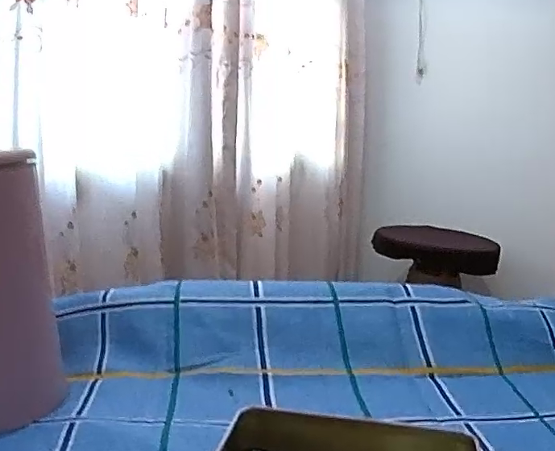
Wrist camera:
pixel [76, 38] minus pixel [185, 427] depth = 0.73 m
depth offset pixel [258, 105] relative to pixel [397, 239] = -0.34 m
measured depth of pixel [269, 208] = 1.91 m
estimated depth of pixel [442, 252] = 2.06 m
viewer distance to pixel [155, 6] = 1.29 m
